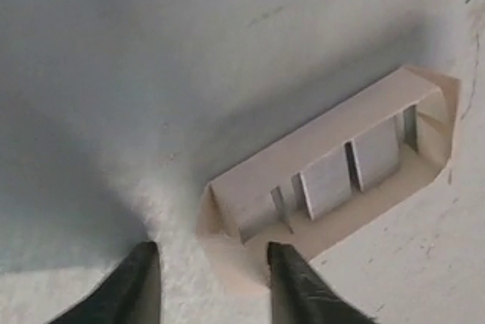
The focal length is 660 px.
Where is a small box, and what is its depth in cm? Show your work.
Pixel: (298, 196)
Opposite edges: (208, 253), (458, 95)
Size in the image = sqrt((458 - 208)^2 + (253 - 95)^2) = 296 px
Real size ≈ 6.9 cm
Depth = focal length * real size / size in the image = 660 * 6.9 / 296 = 15.4 cm
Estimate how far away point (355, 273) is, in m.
0.208
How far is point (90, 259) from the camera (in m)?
0.143
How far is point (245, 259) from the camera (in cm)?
15.8
